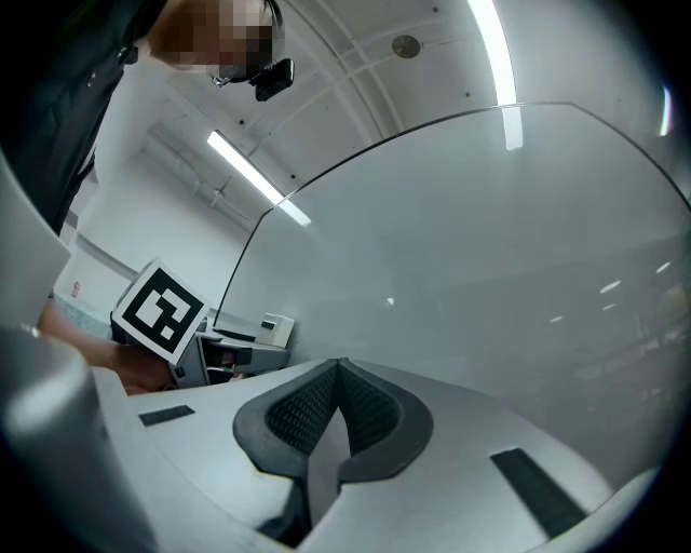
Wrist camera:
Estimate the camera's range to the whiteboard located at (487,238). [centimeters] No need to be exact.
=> That's 14 cm.
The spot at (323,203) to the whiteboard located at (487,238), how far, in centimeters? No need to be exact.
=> 35 cm or so.
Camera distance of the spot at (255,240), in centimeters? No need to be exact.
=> Looks like 58 cm.
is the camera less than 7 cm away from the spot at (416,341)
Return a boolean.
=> False
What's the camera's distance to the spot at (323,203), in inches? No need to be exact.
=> Depth: 15 in.
